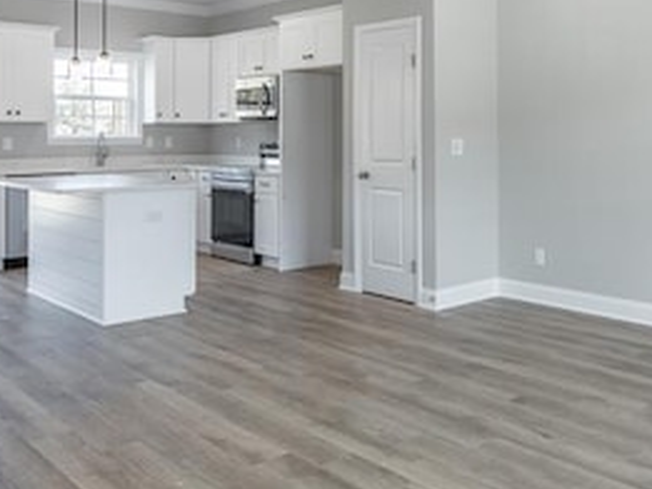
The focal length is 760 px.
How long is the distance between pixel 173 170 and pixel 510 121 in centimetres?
425

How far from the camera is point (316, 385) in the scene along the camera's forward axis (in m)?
4.16

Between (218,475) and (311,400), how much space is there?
0.86 meters

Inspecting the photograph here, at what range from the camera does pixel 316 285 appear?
6.71 meters

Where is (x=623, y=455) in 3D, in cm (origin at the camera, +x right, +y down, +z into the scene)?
(123, 86, 317)

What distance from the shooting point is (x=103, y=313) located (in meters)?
5.45

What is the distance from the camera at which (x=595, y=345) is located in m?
4.69

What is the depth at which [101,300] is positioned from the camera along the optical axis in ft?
18.0

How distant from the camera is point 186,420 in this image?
12.3 ft

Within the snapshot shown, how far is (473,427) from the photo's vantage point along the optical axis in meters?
3.52

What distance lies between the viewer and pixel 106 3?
814 centimetres

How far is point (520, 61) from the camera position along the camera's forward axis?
222 inches

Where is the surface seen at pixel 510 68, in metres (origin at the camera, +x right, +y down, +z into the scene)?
(1.46, -1.38, 5.72)

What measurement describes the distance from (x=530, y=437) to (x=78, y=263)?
3.65 meters

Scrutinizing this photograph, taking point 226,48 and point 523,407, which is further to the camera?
point 226,48

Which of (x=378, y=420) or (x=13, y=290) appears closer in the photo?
(x=378, y=420)

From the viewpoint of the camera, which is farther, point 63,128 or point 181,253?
point 63,128

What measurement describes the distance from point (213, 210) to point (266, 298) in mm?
2321

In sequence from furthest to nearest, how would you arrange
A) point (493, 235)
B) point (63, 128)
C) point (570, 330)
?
point (63, 128) > point (493, 235) > point (570, 330)

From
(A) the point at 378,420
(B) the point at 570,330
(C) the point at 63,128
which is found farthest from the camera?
(C) the point at 63,128

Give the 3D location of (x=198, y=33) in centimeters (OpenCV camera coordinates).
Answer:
(-153, -257, 910)

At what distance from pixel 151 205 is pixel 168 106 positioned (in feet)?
11.2

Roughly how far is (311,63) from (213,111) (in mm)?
2212
